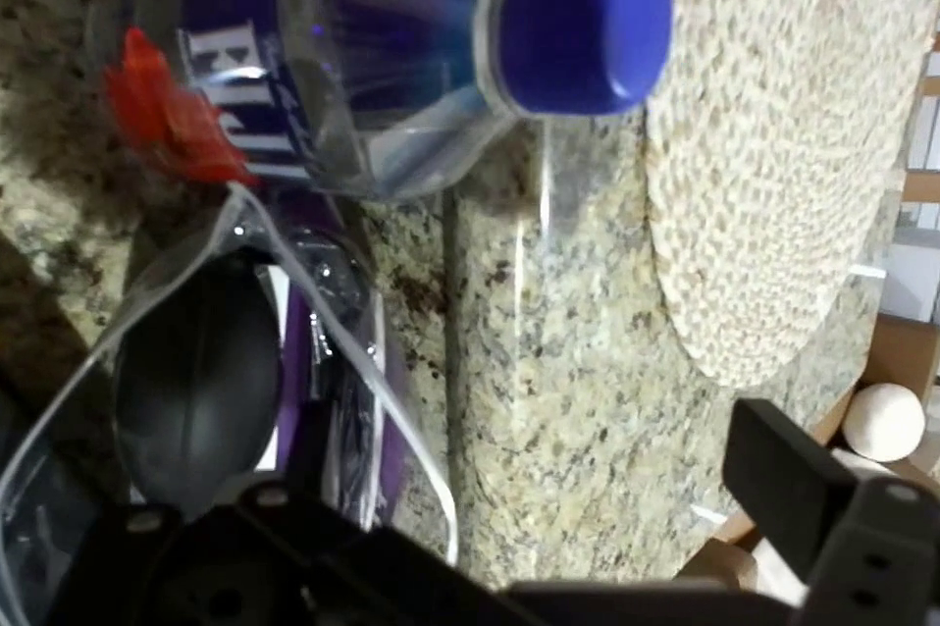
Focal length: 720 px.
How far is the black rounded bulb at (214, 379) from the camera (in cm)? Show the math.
Actual size ≈ 6.2 cm
Opposite edges: (121, 460), (278, 324)
Size in pixels = √((278 - 121)² + (460 - 324)²) = 208 px
Distance = focal length × actual size / size in pixels = 720 × 6.2 / 208 = 21.5 cm
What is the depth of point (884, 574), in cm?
9.0
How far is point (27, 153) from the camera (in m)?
0.232
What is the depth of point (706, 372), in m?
0.359
